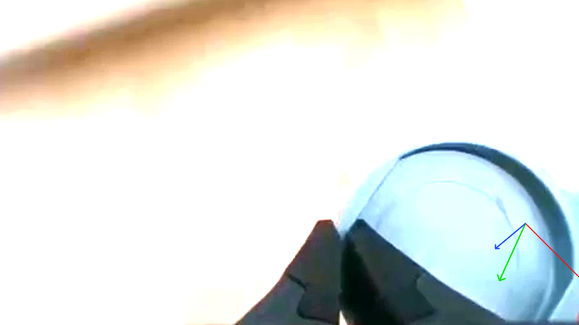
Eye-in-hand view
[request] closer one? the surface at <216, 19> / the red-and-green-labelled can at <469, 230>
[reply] The red-and-green-labelled can at <469, 230>.
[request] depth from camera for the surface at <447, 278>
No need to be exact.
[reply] About 11 cm.
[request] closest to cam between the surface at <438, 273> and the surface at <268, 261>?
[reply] The surface at <438, 273>.
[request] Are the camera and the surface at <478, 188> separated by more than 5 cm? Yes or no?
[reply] Yes.
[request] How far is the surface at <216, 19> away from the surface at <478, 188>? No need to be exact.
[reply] About 18 cm.
